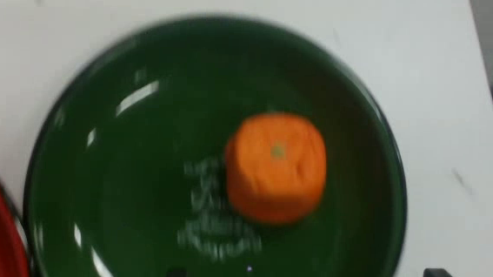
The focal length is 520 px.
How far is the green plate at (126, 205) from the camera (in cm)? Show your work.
Physical size ≈ 22.6 cm
Opposite edges: (35, 148), (405, 219)
Apparent size = sqrt((405 - 35)^2 + (219 - 148)^2) = 377 px
Depth = focal length * physical size / apparent size = 520 * 22.6 / 377 = 31.2 cm
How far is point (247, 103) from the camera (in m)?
0.345
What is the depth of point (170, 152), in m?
0.340
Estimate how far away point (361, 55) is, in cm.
35.5
